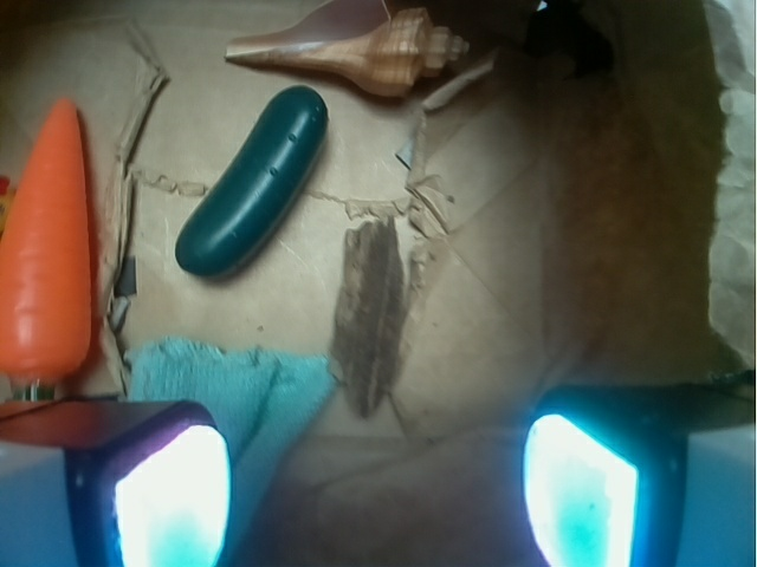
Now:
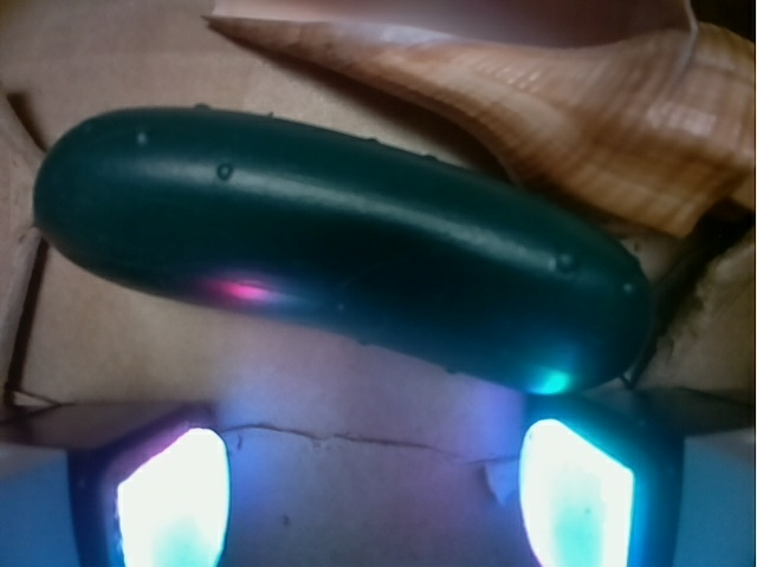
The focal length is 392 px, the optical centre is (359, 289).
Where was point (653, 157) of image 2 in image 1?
[386, 58]
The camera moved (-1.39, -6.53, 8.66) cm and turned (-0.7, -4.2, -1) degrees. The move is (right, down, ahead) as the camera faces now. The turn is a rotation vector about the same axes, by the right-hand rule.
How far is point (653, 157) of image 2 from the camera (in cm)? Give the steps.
Match in image 1: (386, 58)
Lens distortion: too large to triangulate
Depth ≈ 4.3 cm
